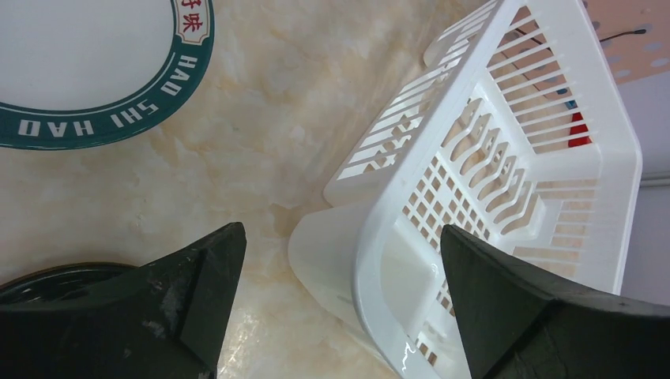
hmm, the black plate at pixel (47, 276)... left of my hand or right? Easy: left.
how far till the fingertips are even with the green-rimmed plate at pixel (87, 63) Approx. 127 mm.
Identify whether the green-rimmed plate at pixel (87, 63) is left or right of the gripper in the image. Should be left.
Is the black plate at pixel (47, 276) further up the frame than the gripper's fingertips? No.
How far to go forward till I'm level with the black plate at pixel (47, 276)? I'd say 7 mm.
